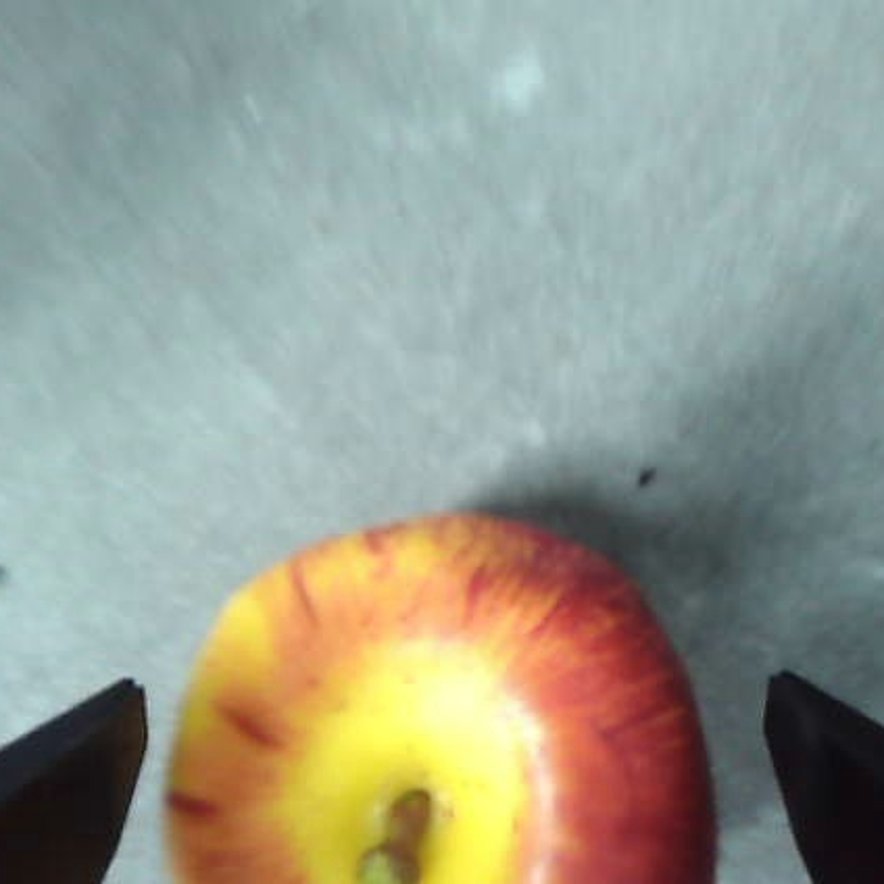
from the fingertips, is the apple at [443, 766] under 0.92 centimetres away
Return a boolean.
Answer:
false
